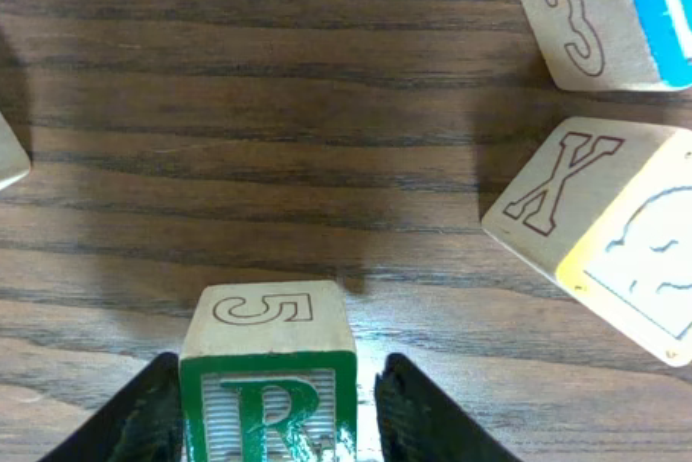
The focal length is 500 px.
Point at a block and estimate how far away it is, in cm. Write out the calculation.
Location: (267, 366)
Edge pixels: (180, 382), (354, 379)
Size in pixels = √((354 − 180)² + (382 − 379)²) = 174 px
Physical size ≈ 2.9 cm
Distance = focal length × physical size ÷ size in pixels = 500 × 2.9 ÷ 174 = 8.3 cm
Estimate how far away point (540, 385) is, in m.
0.117
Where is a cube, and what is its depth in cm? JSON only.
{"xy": [627, 211], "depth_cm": 7.6}
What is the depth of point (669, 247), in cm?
7.7
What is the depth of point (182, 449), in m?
0.095
